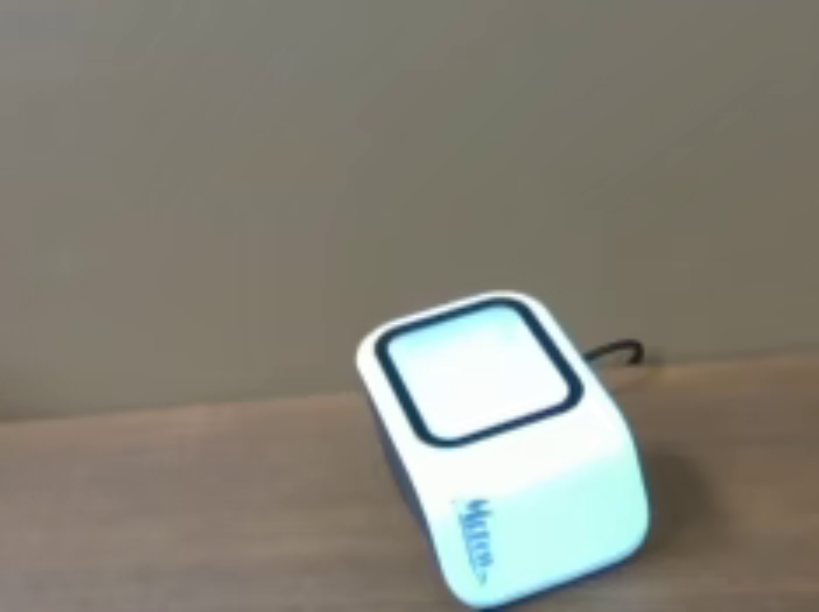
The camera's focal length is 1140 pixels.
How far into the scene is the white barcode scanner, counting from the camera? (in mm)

444mm.

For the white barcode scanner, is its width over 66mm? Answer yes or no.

Yes.

